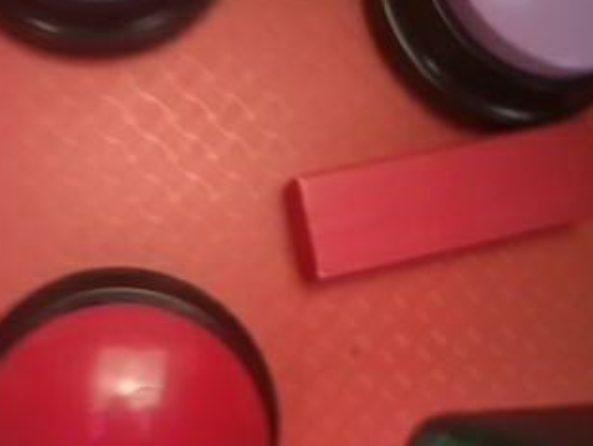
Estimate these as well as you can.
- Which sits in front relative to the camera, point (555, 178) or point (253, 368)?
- I'd say point (253, 368).
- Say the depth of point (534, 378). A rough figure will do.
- About 21 cm.
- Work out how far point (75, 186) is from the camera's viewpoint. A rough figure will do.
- The camera is 18 cm from point (75, 186).
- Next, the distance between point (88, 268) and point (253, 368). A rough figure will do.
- Straight line: 5 cm.
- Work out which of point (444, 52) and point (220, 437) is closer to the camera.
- I'd say point (220, 437).
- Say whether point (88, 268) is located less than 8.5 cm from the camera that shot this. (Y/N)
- N.
